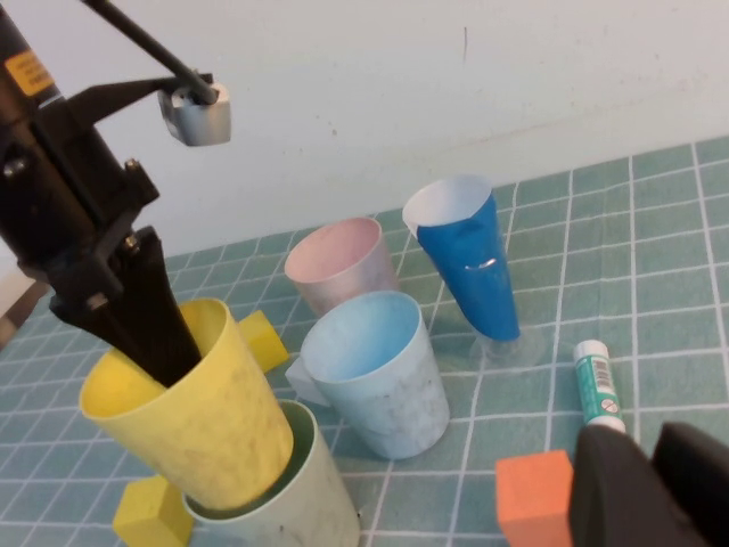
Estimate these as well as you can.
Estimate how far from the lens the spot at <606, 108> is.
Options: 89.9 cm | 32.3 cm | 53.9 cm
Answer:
53.9 cm
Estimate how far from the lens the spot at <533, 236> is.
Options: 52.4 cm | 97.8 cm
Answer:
52.4 cm
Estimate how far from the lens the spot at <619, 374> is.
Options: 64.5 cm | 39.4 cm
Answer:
39.4 cm
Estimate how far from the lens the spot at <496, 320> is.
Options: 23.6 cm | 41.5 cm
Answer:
41.5 cm
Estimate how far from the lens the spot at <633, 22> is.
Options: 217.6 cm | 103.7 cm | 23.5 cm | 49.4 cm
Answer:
49.4 cm
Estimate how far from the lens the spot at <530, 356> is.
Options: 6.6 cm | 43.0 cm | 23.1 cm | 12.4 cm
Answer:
43.0 cm
